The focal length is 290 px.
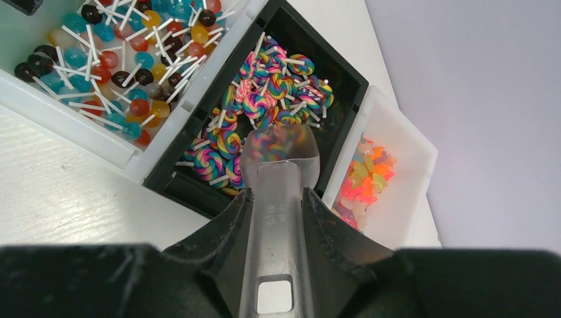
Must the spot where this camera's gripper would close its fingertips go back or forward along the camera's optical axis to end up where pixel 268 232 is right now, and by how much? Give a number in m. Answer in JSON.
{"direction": "back", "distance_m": 0.029}

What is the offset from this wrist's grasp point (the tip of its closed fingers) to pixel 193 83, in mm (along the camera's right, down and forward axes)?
(-60, -68, 42)

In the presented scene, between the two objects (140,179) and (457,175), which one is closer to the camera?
(140,179)

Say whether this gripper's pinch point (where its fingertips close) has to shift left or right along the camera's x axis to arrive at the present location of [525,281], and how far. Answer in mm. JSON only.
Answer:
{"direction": "right", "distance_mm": 27}

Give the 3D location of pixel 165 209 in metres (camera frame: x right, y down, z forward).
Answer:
(-0.105, 0.046, 0.248)

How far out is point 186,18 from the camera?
246 mm

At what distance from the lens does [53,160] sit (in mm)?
213

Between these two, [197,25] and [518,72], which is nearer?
[197,25]

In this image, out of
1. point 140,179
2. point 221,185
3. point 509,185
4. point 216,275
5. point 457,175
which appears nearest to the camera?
point 216,275

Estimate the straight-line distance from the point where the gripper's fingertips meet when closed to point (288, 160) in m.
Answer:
0.020

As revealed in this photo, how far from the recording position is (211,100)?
0.195 metres

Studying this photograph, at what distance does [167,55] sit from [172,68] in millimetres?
11

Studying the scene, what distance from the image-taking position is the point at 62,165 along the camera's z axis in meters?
0.215

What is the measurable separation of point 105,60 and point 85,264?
243 mm

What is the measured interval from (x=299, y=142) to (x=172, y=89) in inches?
5.42

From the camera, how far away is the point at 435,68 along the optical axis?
1.145 feet

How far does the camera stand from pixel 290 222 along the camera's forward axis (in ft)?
0.410

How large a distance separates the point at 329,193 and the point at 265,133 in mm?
99

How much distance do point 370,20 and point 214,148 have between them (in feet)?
0.961

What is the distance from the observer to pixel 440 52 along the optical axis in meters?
0.337

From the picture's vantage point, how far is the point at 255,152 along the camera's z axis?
0.166 metres

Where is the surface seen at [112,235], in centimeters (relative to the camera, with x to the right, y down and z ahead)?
(-14.0, 6.5, 22.8)

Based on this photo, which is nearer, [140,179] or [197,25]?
[140,179]

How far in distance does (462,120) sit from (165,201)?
348mm

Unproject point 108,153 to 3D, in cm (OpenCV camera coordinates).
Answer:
(-12.5, -0.2, 19.9)

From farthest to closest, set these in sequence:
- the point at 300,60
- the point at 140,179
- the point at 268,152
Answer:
the point at 300,60
the point at 140,179
the point at 268,152

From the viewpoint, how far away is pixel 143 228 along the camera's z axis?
239mm
